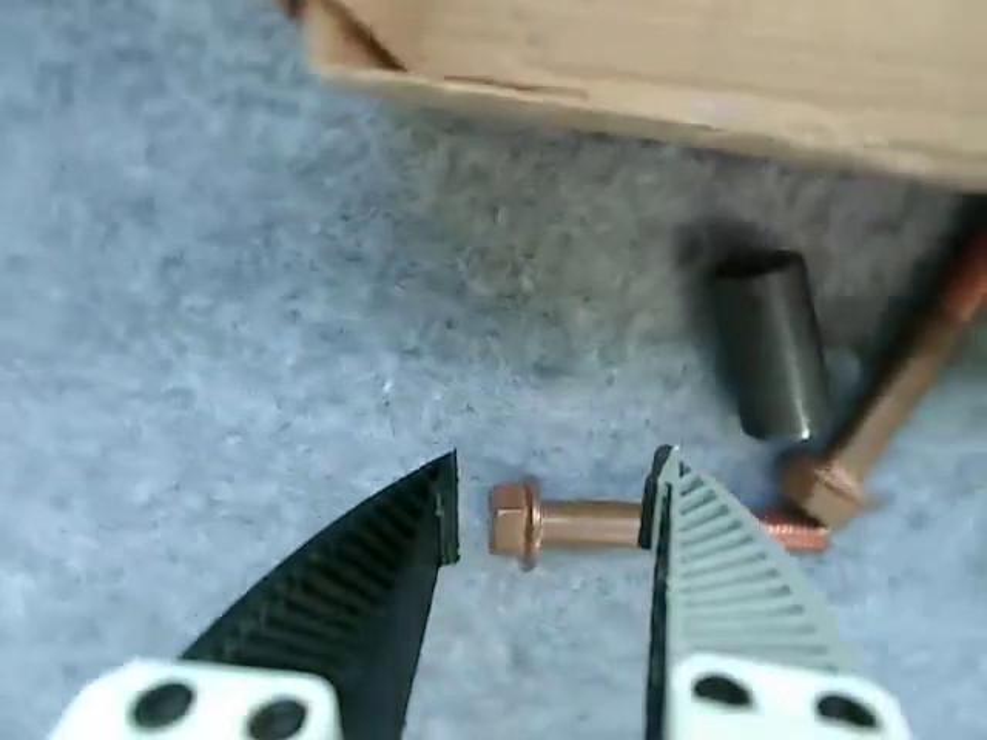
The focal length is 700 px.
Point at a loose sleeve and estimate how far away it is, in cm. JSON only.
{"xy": [765, 347], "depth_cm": 12.7}
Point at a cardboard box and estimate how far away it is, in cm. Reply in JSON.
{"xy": [693, 62], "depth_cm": 11.7}
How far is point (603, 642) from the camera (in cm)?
16.1
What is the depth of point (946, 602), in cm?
15.8
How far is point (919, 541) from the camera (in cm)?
15.2
